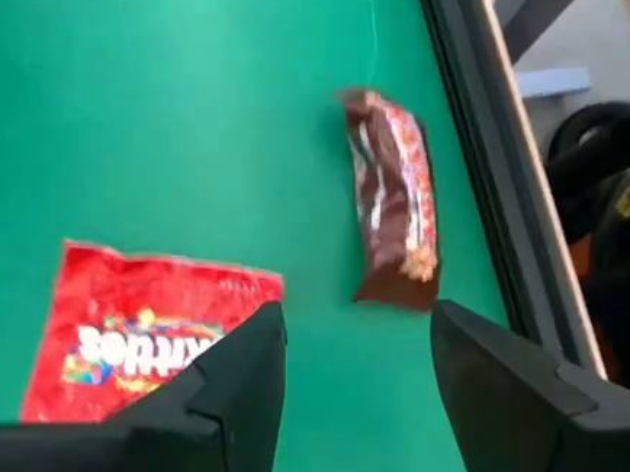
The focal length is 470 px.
If I'm looking through this camera, how far away is the red packet at (x=144, y=346)? Answer in a sentence.
In camera coordinates, the red packet at (x=144, y=346) has a depth of 17.2 cm.

If I'm looking through this camera, how far away is the dark brown bar at (x=391, y=201)? Answer in a sentence.
In camera coordinates, the dark brown bar at (x=391, y=201) has a depth of 17.3 cm.

If I'm looking through this camera, how far away is the black frame rail at (x=485, y=208)? Answer in a sentence.
In camera coordinates, the black frame rail at (x=485, y=208) has a depth of 20.2 cm.

I need the length of the dark brown bar at (x=391, y=201). Answer in a sentence.
The object referred to as the dark brown bar at (x=391, y=201) is roughly 8.1 cm long.

I need the width of the dark brown bar at (x=391, y=201). Answer in a sentence.
The breadth of the dark brown bar at (x=391, y=201) is about 3.0 cm.

Kindly provide the distance between the black frame rail at (x=485, y=208) and the red packet at (x=144, y=346). Answer in a sentence.
The estimated distance from the red packet at (x=144, y=346) to the black frame rail at (x=485, y=208) is 14.9 cm.

